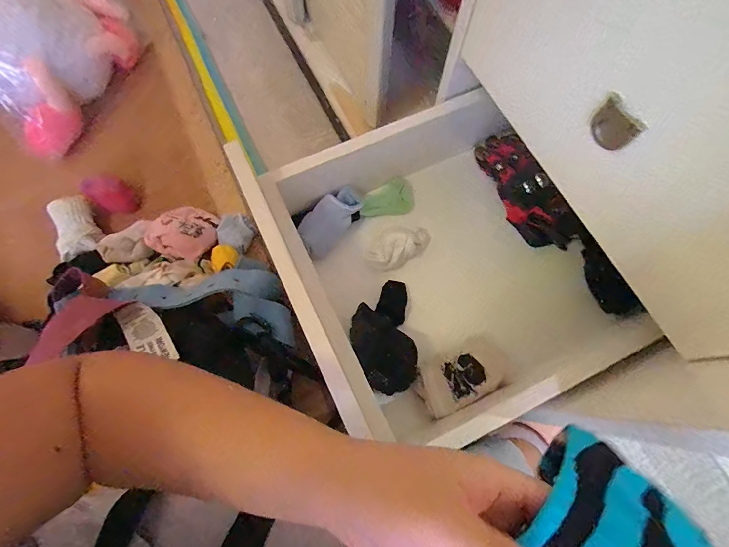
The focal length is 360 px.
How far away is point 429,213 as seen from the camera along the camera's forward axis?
57.3 centimetres

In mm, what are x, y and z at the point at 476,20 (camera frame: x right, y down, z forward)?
(119, -267, 383)

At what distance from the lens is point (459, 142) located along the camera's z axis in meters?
0.572

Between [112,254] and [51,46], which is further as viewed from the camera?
[51,46]

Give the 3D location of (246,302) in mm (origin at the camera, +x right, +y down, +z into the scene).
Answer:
(-149, 36, 457)

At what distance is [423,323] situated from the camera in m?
0.498

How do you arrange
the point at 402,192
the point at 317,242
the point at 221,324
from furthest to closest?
the point at 402,192 > the point at 317,242 > the point at 221,324

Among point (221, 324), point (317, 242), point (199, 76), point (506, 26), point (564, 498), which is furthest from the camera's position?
point (199, 76)

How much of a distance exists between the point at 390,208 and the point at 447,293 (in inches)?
6.09

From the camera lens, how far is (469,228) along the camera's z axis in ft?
1.886

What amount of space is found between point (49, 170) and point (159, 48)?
0.307 metres

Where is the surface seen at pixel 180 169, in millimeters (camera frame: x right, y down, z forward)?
(-395, -224, 779)

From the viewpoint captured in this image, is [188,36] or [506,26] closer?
[506,26]

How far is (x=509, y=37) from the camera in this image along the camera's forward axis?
376 mm

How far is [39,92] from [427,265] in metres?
0.663

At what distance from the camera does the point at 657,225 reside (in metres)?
0.336

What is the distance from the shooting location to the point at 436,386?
1.474ft

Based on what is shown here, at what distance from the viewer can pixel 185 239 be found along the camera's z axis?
50.2 cm

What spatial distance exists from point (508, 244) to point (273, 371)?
0.398 m

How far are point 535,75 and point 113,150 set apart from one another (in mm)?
729

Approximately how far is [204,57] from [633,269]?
0.748 metres

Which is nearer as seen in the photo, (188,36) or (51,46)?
(51,46)

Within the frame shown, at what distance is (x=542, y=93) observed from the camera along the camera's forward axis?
15.07 inches
